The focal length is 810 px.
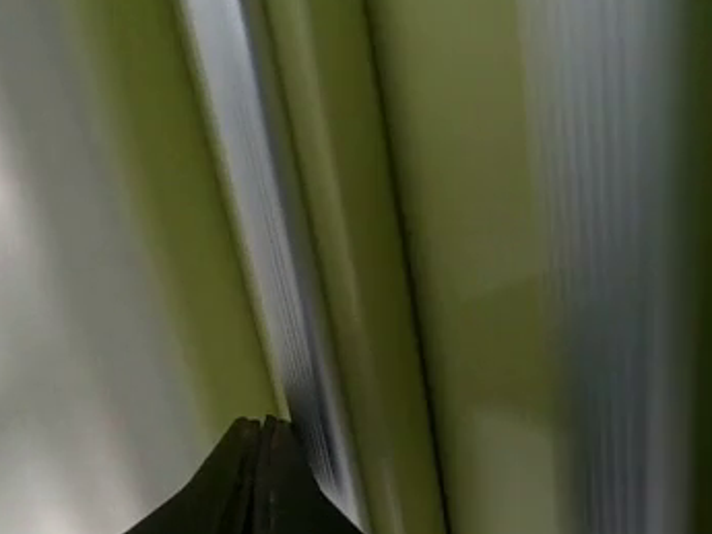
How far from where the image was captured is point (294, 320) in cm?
12.6

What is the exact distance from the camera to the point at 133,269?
0.185m

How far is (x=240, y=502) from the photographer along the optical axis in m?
0.099

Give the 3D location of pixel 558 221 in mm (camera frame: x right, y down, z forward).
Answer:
(19, -4, 79)

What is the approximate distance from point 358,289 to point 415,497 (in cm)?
4.0

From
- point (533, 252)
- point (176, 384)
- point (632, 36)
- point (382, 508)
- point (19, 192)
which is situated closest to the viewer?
point (632, 36)

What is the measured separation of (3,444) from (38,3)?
95 millimetres

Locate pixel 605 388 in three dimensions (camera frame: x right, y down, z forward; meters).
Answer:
(0.024, 0.012, 0.079)

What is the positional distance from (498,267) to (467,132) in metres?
0.016

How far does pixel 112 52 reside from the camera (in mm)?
153

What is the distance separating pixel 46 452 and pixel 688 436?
0.502ft

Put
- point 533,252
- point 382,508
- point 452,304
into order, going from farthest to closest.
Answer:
point 382,508
point 452,304
point 533,252

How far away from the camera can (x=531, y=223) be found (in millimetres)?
88

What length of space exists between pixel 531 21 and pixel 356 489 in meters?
0.085

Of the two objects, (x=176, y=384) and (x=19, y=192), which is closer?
(x=19, y=192)

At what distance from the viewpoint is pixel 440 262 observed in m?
0.110

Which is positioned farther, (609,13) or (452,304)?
(452,304)

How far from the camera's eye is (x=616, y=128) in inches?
2.69

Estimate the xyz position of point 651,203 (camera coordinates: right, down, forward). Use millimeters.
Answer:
(23, -5, 67)

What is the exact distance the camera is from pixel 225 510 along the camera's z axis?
96mm

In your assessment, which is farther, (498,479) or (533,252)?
(498,479)

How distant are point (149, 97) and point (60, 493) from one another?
9.7 centimetres

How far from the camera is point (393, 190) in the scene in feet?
0.377
